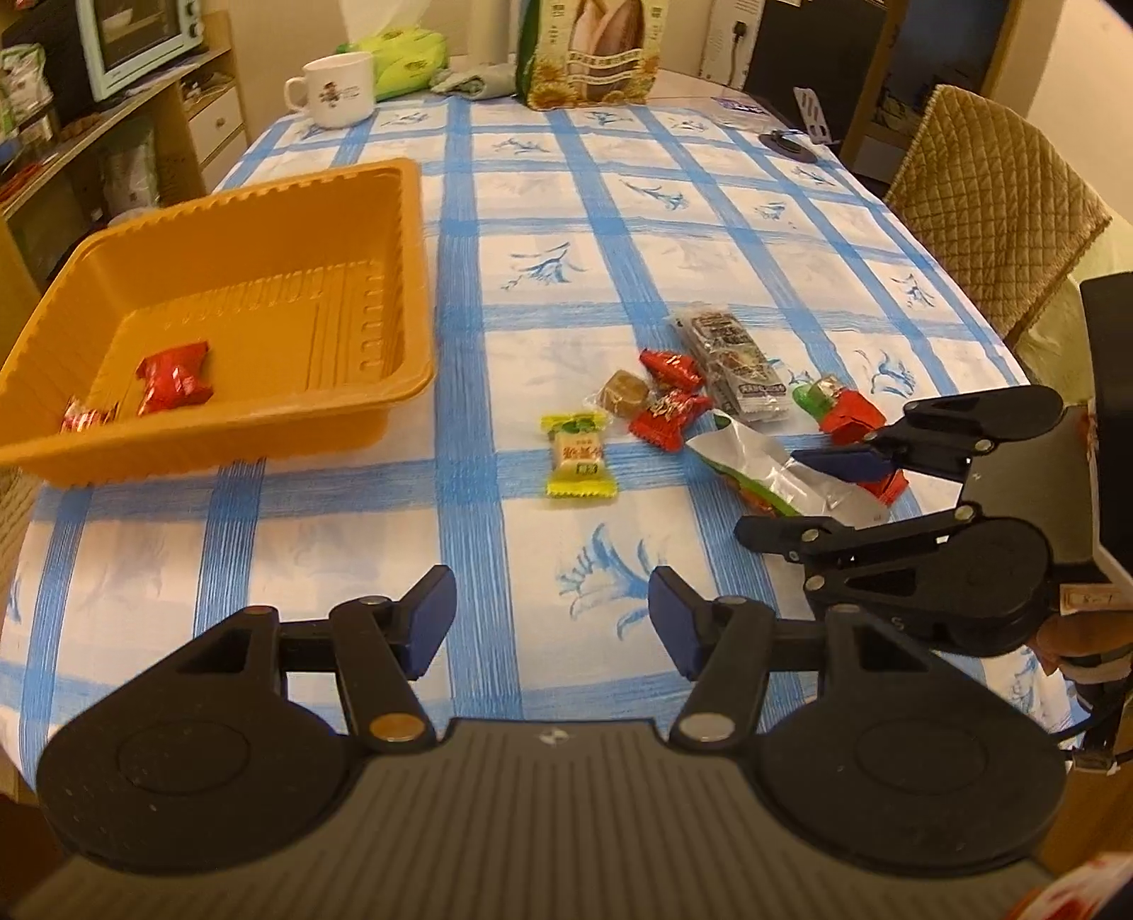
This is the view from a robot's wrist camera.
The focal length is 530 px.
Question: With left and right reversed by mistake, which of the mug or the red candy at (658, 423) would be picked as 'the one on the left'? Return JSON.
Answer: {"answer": "the red candy"}

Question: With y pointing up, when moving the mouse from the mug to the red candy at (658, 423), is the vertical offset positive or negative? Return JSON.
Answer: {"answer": "negative"}

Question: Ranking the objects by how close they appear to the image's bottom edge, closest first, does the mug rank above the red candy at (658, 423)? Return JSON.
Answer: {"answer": "no"}

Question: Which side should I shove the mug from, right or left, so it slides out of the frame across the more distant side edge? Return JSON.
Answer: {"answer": "left"}

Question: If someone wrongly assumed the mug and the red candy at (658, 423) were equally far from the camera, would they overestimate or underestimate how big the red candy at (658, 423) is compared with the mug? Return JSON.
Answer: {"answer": "overestimate"}

